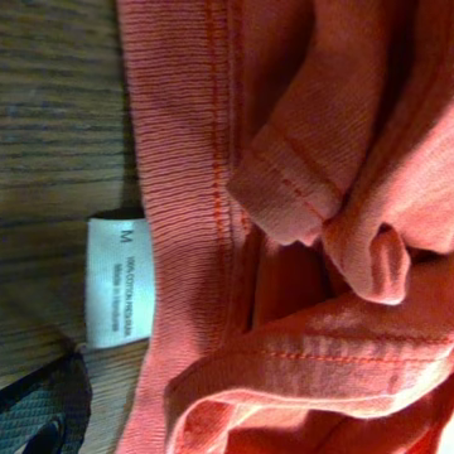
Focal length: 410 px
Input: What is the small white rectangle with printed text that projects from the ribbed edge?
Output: A clothing label.
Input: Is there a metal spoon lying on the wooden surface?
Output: No, there is not.
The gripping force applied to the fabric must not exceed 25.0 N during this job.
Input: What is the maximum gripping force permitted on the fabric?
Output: The maximum permitted gripping force is 25.0 N.
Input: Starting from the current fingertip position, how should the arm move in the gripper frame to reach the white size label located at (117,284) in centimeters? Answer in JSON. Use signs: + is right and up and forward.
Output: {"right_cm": -3.7, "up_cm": 2.1, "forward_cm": 0.6}
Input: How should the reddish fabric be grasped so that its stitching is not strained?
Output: Gently, by a loose fold.
